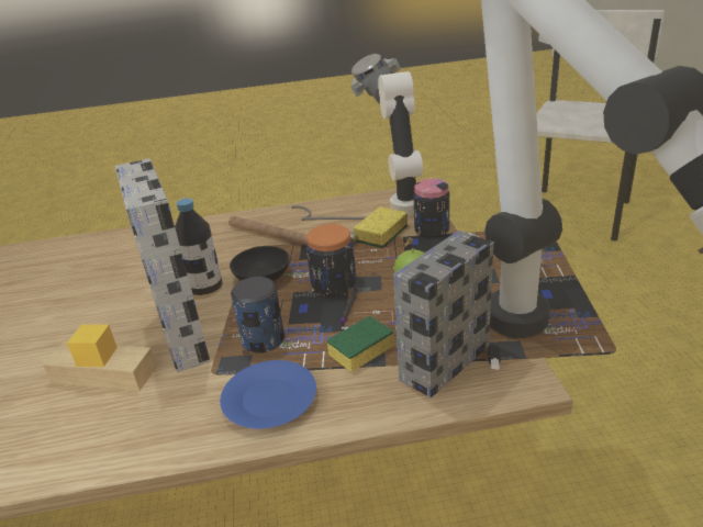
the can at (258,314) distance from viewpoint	96.9 cm
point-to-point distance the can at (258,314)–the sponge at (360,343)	17.0 cm
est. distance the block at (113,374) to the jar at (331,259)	41.0 cm
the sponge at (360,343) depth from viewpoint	96.3 cm
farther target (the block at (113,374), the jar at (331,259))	The jar
